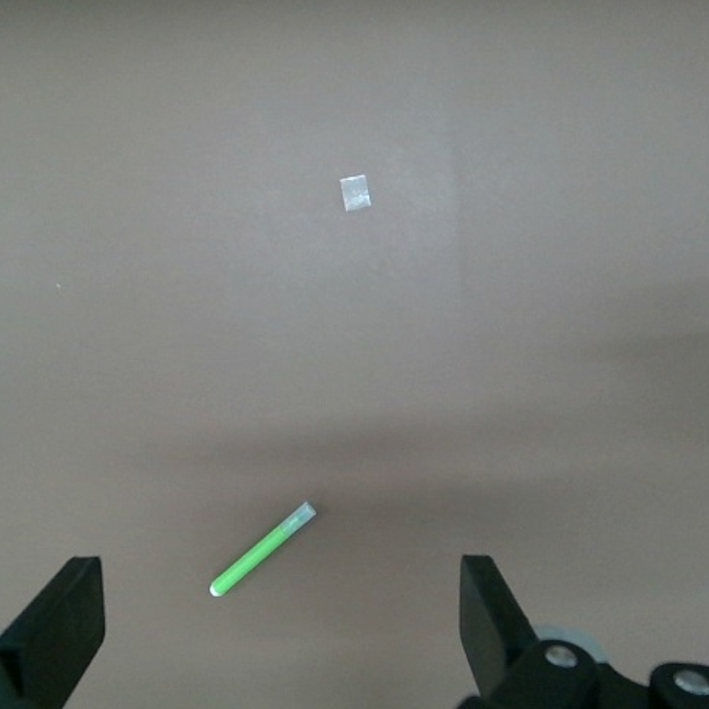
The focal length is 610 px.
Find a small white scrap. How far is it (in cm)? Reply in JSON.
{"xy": [352, 185], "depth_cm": 56.2}
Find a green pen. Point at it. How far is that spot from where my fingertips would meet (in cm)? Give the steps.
Where the fingertips would meet: at (282, 569), depth ≈ 16.4 cm
Green pen: at (279, 536), depth ≈ 58.8 cm
Ahead = object depth - fingertip depth = 58.8 - 16.4 = 42.4 cm
Right of the fingertips ≈ -3.0 cm
Down from the fingertips ≈ 12.8 cm
Straight-line distance = √(ahead² + right² + down²) = √(42.4² + (-3.0)² + 12.8²) = 44.4 cm
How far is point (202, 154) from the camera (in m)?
0.57
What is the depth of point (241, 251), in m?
0.58
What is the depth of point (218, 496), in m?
0.60
